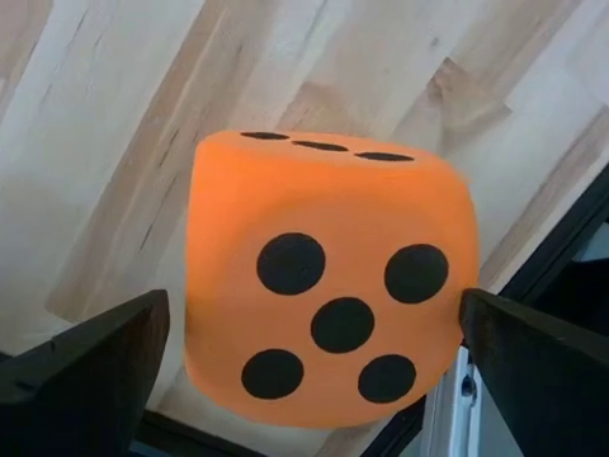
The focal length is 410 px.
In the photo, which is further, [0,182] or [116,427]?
[0,182]

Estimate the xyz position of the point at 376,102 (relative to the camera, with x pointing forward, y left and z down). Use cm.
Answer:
(17.0, -2.9, -5.2)

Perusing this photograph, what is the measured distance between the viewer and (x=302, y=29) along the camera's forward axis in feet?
0.513

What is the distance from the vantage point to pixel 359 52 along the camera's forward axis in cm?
16.3

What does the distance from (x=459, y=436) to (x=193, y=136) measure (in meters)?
0.191

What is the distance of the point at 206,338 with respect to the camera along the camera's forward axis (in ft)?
0.327

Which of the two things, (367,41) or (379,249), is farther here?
(367,41)

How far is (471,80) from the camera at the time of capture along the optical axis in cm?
17.4

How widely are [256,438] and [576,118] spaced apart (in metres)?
0.221

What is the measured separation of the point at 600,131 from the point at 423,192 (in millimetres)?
144

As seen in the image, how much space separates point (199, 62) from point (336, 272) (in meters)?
0.103

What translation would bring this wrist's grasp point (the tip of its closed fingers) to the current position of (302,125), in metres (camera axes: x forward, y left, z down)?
(0.059, 0.005, -0.062)

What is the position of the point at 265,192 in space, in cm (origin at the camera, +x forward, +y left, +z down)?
(9.2, 0.9, -0.8)

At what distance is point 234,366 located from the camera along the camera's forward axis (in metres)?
0.103

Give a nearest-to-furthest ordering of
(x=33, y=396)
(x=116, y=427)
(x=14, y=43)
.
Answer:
(x=33, y=396) → (x=116, y=427) → (x=14, y=43)

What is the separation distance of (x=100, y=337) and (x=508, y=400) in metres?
0.086

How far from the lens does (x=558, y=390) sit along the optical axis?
0.077 metres

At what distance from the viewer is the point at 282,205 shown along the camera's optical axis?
0.093 meters

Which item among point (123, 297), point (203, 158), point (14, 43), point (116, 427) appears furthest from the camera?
point (123, 297)

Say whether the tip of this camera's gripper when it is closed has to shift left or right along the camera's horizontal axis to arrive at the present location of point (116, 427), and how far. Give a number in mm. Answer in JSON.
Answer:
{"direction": "left", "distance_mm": 40}

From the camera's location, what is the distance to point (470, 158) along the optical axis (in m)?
0.186

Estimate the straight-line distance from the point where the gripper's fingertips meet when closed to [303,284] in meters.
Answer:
0.013

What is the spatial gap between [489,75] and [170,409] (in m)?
0.215

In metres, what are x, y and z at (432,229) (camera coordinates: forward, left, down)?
(0.101, -0.031, 0.000)

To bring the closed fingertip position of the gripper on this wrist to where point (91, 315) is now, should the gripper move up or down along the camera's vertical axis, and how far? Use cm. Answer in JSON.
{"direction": "down", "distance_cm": 2.0}

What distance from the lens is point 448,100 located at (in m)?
0.175
